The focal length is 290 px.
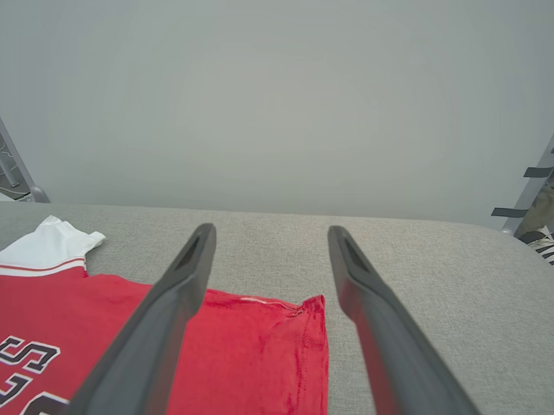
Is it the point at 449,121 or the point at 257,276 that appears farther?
the point at 449,121

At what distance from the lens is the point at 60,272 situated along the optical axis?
288mm

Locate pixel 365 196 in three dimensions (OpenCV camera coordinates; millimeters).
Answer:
(168, -21, 553)

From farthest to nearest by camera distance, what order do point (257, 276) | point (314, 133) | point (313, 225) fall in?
point (314, 133)
point (313, 225)
point (257, 276)

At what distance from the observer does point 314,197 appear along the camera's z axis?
560 millimetres

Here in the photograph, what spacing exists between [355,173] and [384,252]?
21.3 cm

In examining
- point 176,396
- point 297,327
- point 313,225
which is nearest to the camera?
point 176,396

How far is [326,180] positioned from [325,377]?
0.371 meters

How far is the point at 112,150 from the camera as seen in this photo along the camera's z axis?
542 millimetres

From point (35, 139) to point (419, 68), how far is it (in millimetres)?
724

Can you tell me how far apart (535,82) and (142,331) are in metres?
0.610

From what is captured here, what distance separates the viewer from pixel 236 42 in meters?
0.428

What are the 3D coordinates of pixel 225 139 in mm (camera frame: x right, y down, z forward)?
(-94, -123, 510)

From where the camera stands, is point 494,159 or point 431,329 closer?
point 431,329

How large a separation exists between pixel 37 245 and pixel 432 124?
0.594 meters

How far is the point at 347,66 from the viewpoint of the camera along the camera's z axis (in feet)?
1.430

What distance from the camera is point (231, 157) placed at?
52.7 cm

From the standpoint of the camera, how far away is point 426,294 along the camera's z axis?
298 millimetres

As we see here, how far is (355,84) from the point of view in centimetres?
44.9

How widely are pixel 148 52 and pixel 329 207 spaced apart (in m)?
0.421

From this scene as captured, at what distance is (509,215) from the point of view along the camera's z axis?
567 millimetres

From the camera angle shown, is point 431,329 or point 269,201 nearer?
point 431,329

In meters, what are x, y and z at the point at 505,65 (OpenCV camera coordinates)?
(0.342, -0.213, 0.428)
